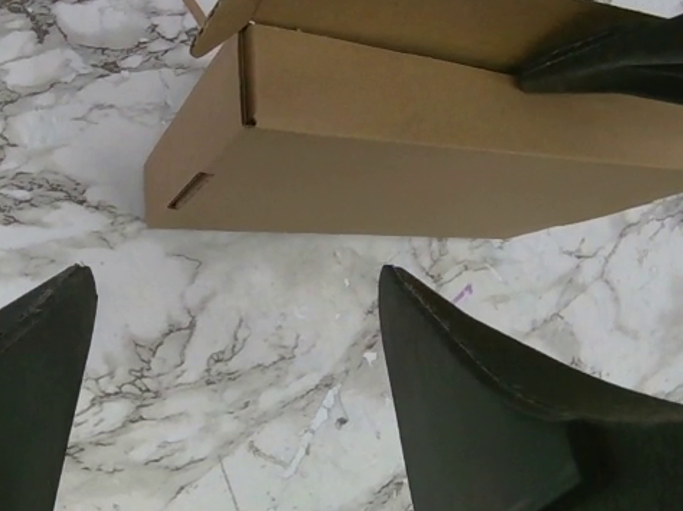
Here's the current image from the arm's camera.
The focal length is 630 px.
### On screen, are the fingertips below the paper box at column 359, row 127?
yes

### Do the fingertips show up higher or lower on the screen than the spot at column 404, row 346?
higher

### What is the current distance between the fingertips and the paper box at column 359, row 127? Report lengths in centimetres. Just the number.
5.6

